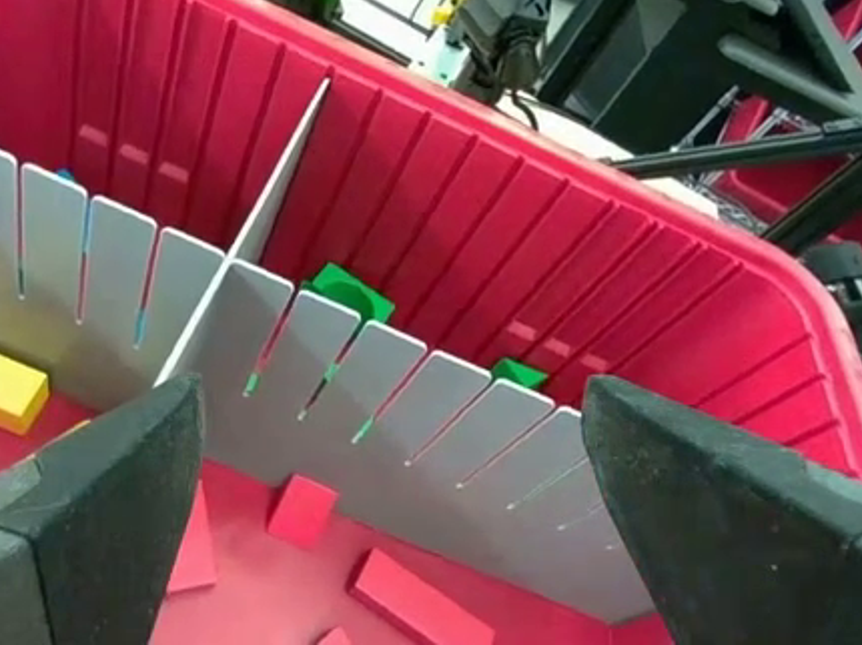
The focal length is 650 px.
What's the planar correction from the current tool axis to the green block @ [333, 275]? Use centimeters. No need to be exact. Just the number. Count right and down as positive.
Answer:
-1, 10
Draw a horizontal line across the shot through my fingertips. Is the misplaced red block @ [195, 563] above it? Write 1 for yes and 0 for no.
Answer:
0
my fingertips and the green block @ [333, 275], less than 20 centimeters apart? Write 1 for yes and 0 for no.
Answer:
0
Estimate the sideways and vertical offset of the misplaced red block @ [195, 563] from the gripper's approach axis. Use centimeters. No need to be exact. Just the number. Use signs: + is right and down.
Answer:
-9, 21
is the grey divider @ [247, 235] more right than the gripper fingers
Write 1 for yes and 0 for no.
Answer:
0
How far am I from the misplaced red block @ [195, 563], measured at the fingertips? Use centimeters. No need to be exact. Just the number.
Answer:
30
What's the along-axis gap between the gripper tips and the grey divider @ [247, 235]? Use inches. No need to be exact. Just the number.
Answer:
8
